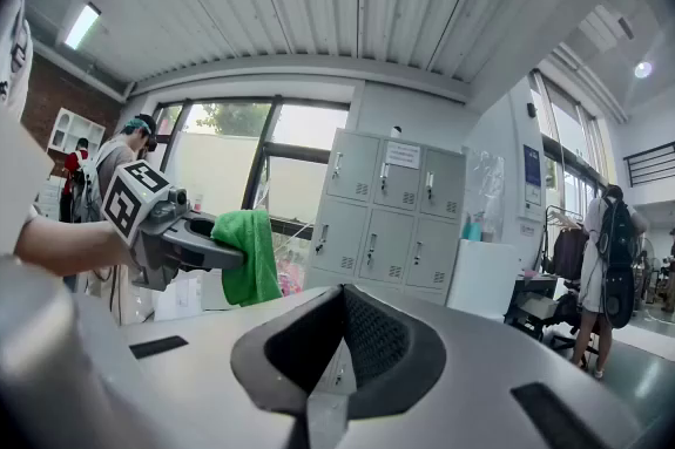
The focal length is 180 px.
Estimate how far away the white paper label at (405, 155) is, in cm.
115.9
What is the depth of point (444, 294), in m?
0.992
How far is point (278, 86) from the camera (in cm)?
179.1
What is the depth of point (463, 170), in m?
1.082
